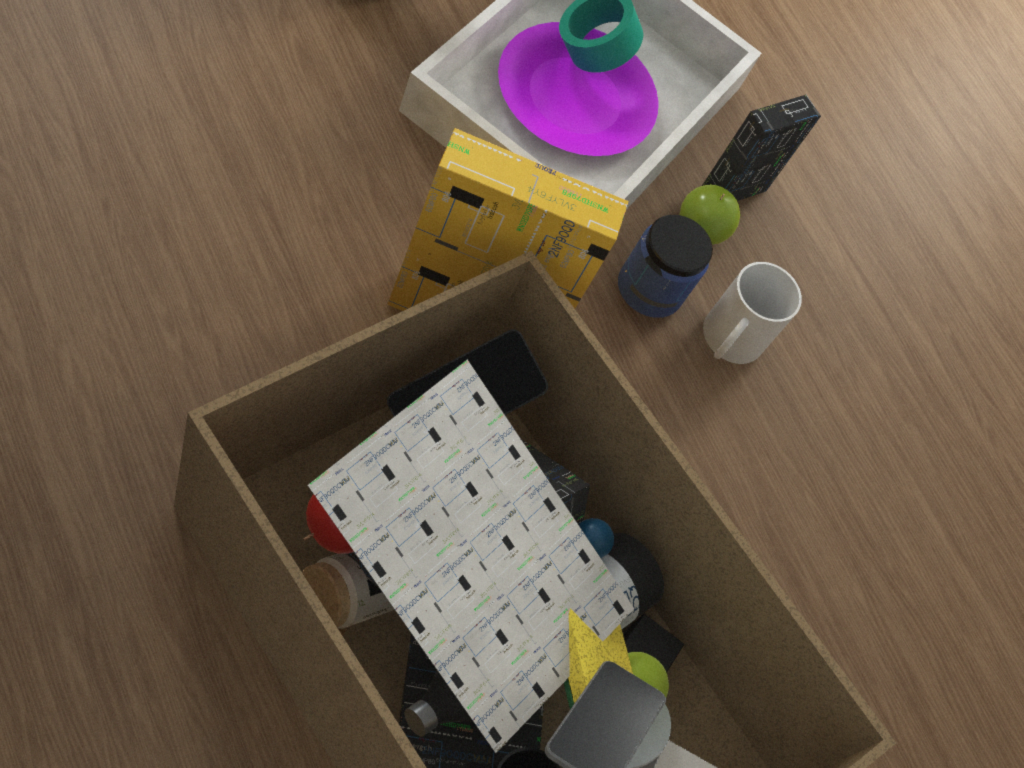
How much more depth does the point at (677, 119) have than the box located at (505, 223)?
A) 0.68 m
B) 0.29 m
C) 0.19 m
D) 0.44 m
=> D)
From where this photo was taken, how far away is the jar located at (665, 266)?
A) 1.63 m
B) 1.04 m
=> A)
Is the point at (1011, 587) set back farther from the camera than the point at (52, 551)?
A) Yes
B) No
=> A)
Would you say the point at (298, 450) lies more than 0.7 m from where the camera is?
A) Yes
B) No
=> A)
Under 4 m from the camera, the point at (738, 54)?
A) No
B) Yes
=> B)
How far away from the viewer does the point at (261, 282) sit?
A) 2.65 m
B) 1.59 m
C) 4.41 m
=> B)
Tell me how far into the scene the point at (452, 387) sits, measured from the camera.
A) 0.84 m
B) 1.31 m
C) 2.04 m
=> B)
